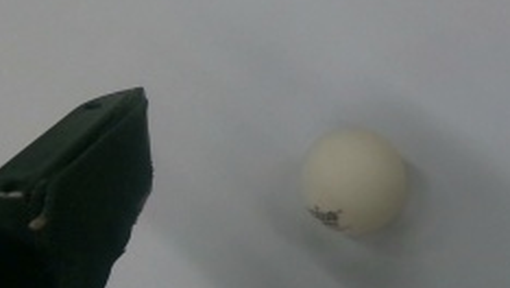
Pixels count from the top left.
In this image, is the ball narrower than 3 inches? yes
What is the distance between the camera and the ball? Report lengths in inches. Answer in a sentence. I'd say 6.4 inches.
